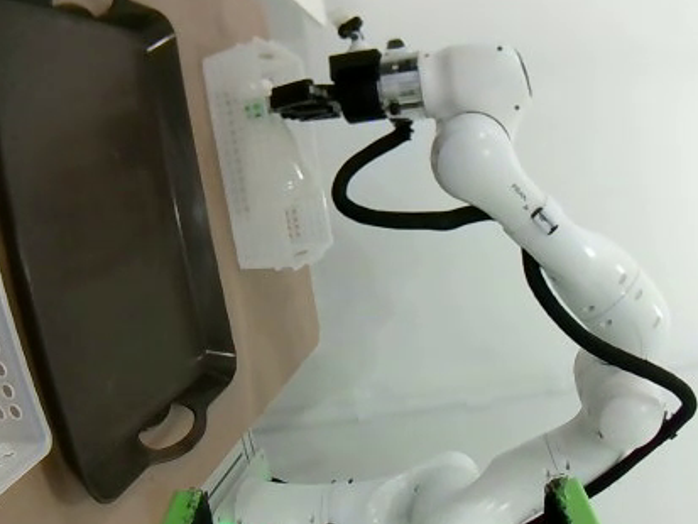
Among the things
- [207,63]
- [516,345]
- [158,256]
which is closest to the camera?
[158,256]

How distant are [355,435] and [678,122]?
130.8 cm

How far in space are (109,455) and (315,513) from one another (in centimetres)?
57.1

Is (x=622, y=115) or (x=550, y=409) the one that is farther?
(x=550, y=409)

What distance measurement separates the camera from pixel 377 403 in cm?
179.3

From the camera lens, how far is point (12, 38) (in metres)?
0.38

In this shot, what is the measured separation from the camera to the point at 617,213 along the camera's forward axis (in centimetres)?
154.5

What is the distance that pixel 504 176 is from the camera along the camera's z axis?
0.66 m

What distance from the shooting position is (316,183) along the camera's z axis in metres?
0.91

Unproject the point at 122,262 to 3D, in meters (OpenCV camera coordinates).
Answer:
(-0.193, -0.001, 0.500)

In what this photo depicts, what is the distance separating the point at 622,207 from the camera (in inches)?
60.55

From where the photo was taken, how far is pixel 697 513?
5.265 ft

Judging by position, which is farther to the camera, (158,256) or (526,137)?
(526,137)

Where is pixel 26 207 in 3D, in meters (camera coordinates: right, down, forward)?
(-0.226, -0.042, 0.388)

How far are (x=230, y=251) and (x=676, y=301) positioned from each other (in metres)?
1.33

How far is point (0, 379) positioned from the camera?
0.900ft

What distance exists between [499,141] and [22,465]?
574mm

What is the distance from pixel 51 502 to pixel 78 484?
34 mm

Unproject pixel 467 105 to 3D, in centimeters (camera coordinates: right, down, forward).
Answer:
(13.6, -18.3, 68.9)

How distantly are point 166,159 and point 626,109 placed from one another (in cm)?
131.5

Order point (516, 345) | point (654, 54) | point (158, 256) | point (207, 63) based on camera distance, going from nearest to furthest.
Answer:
1. point (158, 256)
2. point (207, 63)
3. point (654, 54)
4. point (516, 345)

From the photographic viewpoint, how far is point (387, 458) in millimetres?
1811
